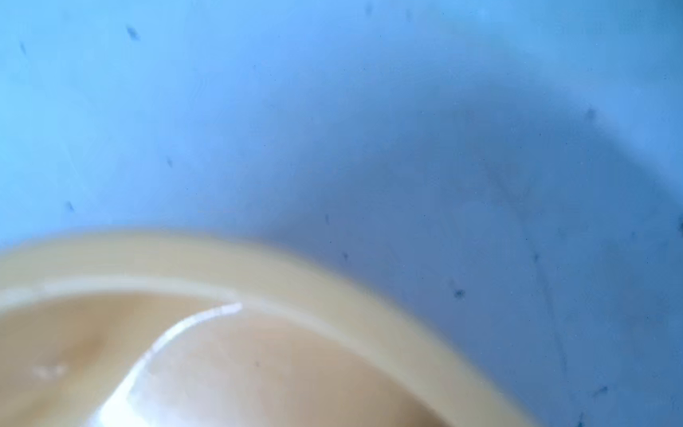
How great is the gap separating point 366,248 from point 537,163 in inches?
1.59

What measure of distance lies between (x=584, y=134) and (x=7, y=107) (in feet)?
0.405

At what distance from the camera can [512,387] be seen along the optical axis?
118 millimetres

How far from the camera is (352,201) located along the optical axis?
0.117m

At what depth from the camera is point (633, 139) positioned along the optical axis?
0.376 feet

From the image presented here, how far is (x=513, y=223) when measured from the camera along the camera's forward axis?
0.116m

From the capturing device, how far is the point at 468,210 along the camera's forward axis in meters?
0.116

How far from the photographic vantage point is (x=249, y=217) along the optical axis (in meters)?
0.117

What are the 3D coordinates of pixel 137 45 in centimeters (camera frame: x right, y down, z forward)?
(-4.3, -3.3, 11.6)

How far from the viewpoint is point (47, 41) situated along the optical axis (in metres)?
0.116

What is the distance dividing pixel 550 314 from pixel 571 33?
0.183ft

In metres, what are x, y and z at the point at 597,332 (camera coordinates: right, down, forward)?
(0.057, 0.025, 0.117)

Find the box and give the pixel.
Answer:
(152, 268)

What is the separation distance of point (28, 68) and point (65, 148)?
0.017 m

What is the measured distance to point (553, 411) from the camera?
0.118 metres
